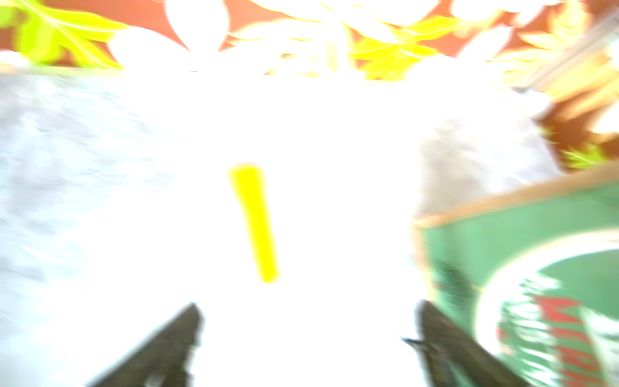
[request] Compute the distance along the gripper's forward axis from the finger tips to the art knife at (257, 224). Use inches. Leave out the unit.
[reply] 6.1
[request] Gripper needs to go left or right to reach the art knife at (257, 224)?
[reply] left
